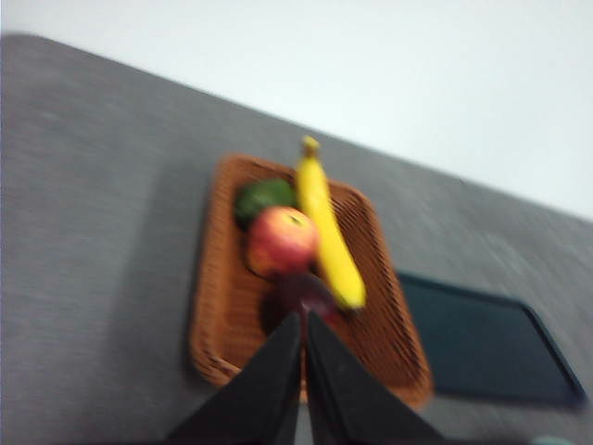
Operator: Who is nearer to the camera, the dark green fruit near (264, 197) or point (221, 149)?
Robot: the dark green fruit near (264, 197)
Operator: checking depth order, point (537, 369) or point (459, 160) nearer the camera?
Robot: point (537, 369)
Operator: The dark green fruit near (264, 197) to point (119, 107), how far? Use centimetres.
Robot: around 28.0 cm
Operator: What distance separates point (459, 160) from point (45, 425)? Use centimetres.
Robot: around 82.1 cm
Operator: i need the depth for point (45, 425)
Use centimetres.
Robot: around 26.8 cm
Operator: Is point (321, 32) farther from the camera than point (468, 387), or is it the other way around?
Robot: point (321, 32)
